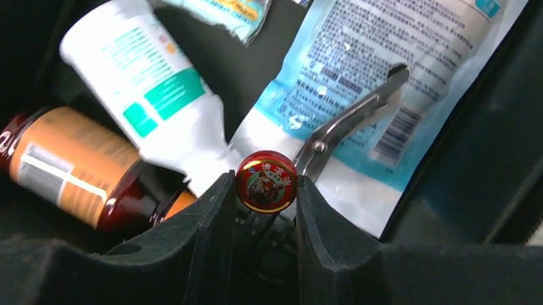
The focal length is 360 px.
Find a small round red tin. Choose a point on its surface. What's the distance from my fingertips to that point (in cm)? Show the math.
Where the fingertips would meet: pixel (266, 181), depth ≈ 14.9 cm
Small round red tin: pixel (266, 180), depth ≈ 14.3 cm
Forward = object depth - fingertip depth = 14.3 - 14.9 = -0.6 cm
Right of the fingertips ≈ 0.0 cm
Down from the fingertips ≈ -0.1 cm
Straight-line distance = sqrt(forward^2 + right^2 + down^2) = sqrt((-0.6)^2 + 0.0^2 + (-0.1)^2) = 0.6 cm
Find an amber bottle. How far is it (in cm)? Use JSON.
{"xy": [70, 167], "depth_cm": 16.4}
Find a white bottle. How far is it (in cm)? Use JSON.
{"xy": [145, 83], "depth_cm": 15.4}
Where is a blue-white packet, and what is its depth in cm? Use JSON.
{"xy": [421, 30], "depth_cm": 16.9}
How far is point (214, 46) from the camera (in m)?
0.189
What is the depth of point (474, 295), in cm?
3.0
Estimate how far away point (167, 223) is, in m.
0.092
